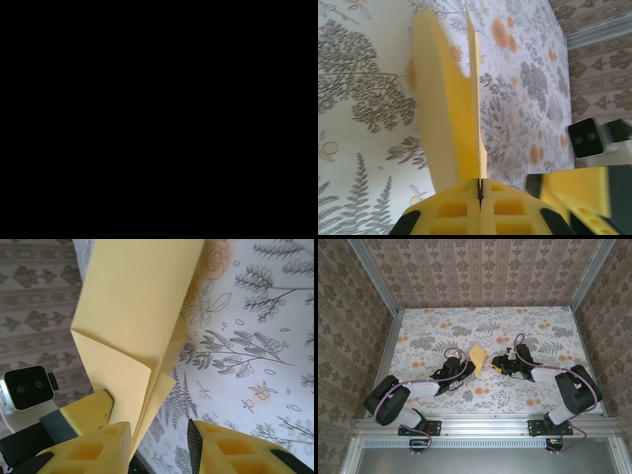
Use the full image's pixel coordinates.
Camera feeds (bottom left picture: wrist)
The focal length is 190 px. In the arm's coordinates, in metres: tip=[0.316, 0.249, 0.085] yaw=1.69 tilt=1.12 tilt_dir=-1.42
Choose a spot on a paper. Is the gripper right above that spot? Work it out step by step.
Paper: pixel (132, 302)
Spot straight below the gripper: (264, 387)
Offset right in the image ≈ -0.074 m
Offset up in the image ≈ 0.047 m
Image right, in the arm's axes = (cos(yaw), sin(yaw)) = (cos(1.69), sin(1.69)) = (-0.119, 0.993)
Image up, in the arm's axes = (-sin(yaw), cos(yaw)) = (-0.993, -0.119)
Move = offset right × image right + offset up × image up = -0.074 × (-0.119, 0.993) + 0.047 × (-0.993, -0.119) = (-0.038, -0.079) m
New position = tip + move = (0.316, 0.249) + (-0.038, -0.079) = (0.278, 0.170) m
Distance to move = √((-0.038)² + (-0.079)²) = 0.088 m
Lined up (within 0.02 m)? 0.088 ≥ 0.02, so no
